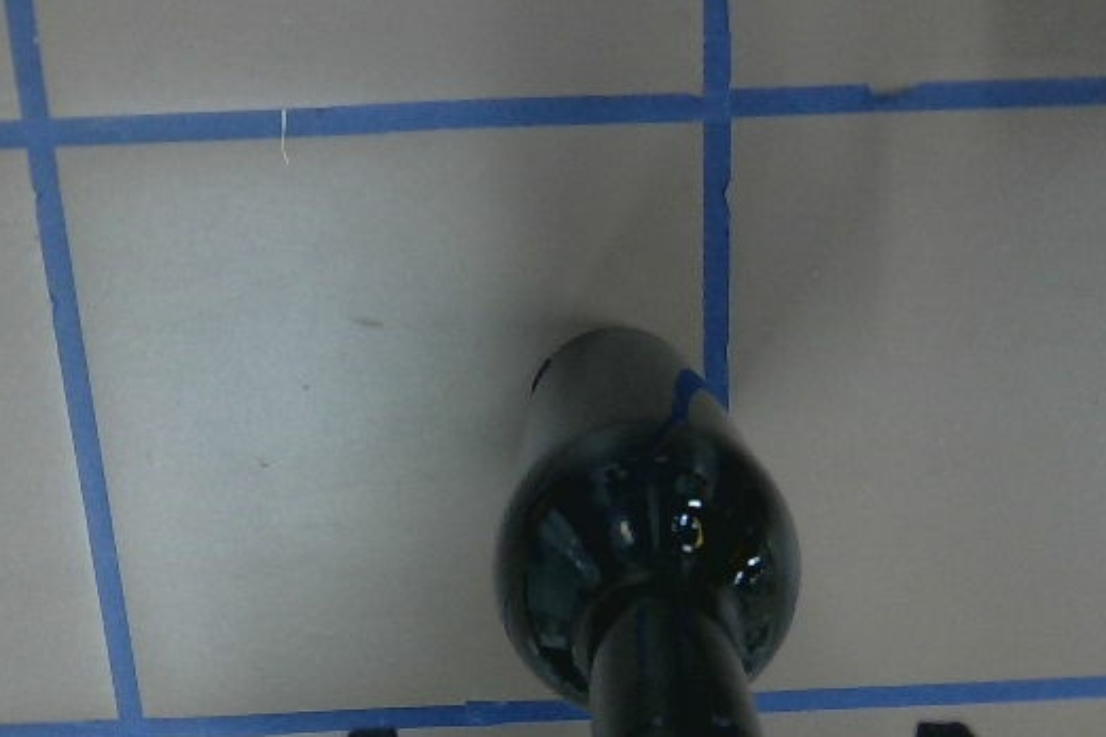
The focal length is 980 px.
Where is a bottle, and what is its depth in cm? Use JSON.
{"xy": [647, 562], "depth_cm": 20.1}
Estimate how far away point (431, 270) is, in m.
0.358
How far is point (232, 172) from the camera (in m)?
0.349
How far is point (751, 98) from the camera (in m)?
0.345
